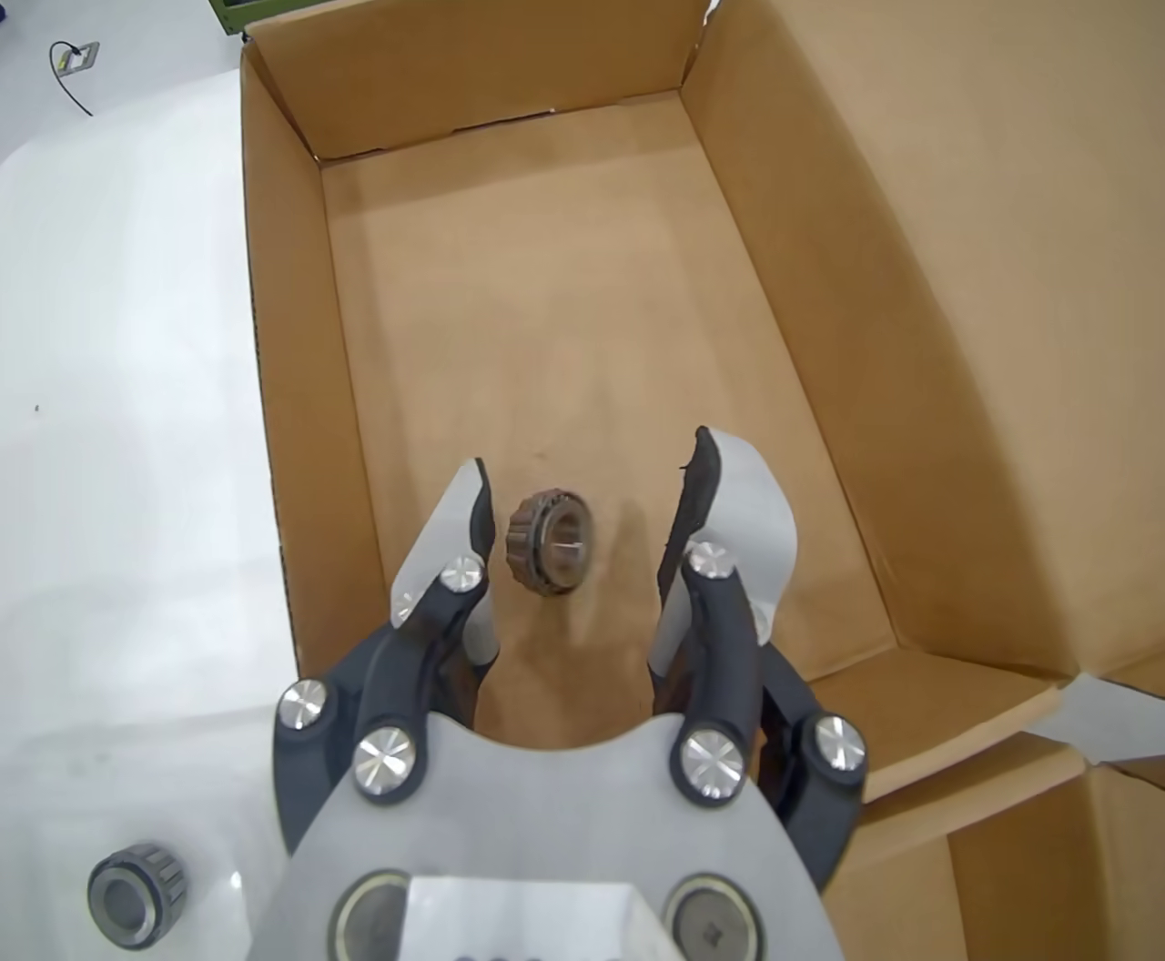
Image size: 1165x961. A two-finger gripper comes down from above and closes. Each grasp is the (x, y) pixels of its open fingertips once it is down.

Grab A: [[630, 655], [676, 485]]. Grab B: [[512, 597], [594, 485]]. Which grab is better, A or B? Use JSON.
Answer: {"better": "B", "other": "misses"}

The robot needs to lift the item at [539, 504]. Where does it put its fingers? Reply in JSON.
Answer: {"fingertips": [[491, 541], [618, 547]]}

